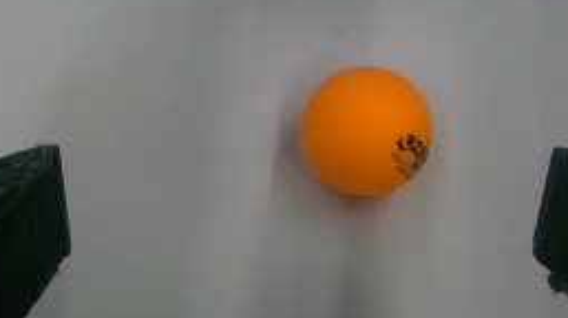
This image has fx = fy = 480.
true width of the ball at pixel [365, 131]: 38 millimetres
